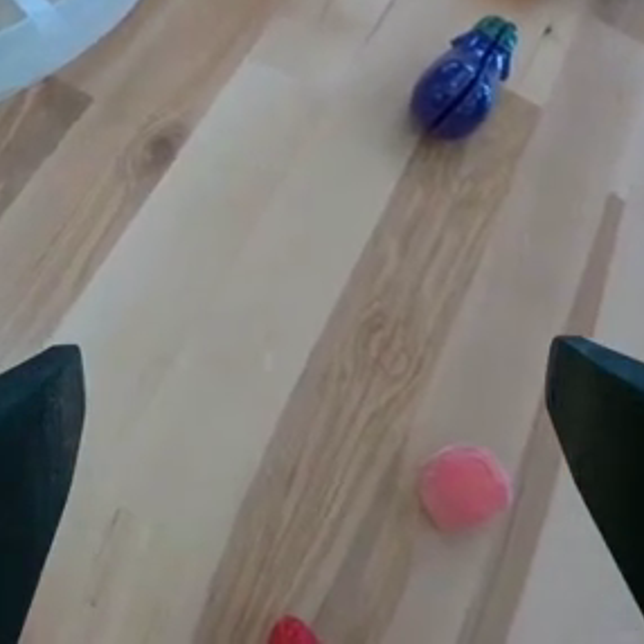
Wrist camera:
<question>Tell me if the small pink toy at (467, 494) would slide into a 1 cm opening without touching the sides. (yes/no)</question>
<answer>No.</answer>
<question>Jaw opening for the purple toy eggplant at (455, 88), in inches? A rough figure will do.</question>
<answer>It measures about 1 in.</answer>
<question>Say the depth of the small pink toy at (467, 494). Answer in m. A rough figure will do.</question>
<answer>Looks like 0.26 m.</answer>
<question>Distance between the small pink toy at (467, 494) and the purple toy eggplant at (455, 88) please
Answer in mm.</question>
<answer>About 165 mm apart.</answer>
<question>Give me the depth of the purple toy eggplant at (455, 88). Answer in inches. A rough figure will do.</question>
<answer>12 in from the camera.</answer>
